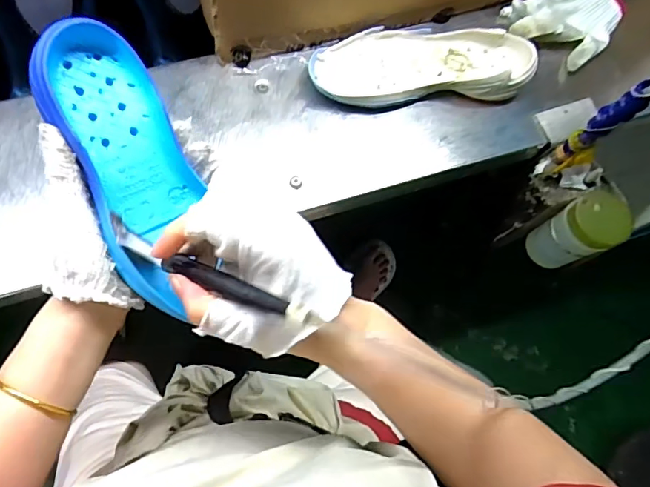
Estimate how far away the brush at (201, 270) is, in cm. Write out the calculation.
Opposite edges: (113, 223), (289, 313)
Physical span across the line of sight ≈ 12.0 cm
Apparent span = √((289 - 113)² + (313 - 223)²) = 198 px
Focal length ≈ 500 px
Depth = focal length · physical span / apparent span = 500 · 12.0 / 198 = 30.3 cm
